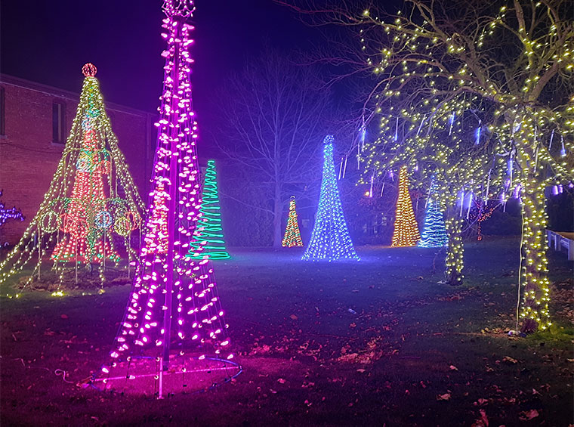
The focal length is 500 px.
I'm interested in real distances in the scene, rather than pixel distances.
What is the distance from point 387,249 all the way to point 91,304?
18.9 meters

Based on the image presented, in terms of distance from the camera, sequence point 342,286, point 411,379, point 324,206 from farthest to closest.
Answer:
point 324,206, point 342,286, point 411,379

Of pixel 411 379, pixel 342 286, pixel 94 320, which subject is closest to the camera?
pixel 411 379

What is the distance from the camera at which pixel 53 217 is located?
19.3 metres

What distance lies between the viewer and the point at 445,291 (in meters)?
12.6

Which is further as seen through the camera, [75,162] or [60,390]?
[75,162]

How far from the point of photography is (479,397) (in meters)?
5.08

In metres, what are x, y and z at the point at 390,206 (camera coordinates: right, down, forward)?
(6.52, -0.43, 31.83)

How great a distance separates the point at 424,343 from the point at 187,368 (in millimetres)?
3523

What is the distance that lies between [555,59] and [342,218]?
13.6m

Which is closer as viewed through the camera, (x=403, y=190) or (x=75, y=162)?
(x=75, y=162)

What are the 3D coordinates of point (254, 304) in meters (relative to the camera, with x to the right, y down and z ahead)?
(-0.69, 1.94, 10.78)

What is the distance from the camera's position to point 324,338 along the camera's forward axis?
8.05m

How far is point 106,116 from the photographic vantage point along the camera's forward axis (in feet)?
45.5

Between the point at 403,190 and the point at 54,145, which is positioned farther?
the point at 403,190

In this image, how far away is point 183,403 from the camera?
4977 mm

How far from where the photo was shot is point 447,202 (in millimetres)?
12578

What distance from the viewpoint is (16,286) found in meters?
12.3

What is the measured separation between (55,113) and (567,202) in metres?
27.2

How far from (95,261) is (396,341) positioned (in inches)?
514

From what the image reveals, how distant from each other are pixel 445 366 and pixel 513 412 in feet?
5.08

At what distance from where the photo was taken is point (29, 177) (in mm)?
21344

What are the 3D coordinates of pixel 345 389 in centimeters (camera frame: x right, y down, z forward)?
(62, 188, 537)
